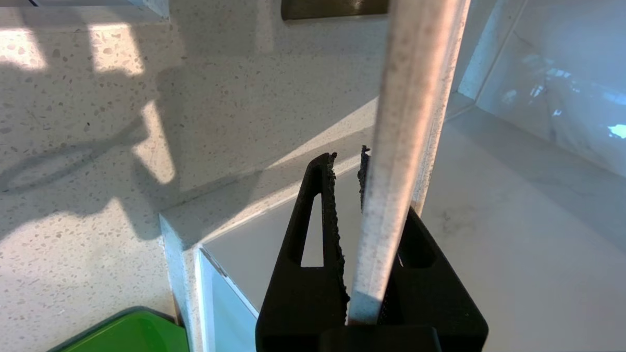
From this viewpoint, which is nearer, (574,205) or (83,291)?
(83,291)

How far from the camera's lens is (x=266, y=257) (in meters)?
0.308

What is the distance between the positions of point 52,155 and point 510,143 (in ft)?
1.984

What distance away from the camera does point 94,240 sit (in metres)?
0.276

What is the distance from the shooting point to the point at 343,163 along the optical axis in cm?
43.0

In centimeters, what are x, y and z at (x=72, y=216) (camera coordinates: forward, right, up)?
(25.2, -18.2, -3.1)

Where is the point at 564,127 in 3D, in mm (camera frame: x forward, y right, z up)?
(562, 428, 83)

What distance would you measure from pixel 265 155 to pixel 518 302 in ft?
0.957

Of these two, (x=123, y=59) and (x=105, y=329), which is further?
(x=105, y=329)

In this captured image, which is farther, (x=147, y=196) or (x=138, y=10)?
(x=147, y=196)

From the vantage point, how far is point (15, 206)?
0.221m

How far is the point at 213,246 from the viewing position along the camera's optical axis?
1.009 feet

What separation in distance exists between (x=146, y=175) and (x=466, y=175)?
0.395 metres

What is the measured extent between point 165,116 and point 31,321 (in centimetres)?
20.4

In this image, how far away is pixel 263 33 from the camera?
11.24 inches

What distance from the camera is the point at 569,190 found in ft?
1.565

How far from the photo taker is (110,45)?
8.32 inches

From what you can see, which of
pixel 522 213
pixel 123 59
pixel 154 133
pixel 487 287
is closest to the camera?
pixel 123 59

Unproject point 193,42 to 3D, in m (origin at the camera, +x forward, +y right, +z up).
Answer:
(0.247, -0.088, 0.098)

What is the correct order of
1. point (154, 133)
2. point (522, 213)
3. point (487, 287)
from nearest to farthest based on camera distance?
point (154, 133)
point (487, 287)
point (522, 213)

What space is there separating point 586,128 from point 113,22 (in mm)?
665

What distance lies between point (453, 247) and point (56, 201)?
0.358 m

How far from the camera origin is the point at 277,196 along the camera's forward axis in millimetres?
360
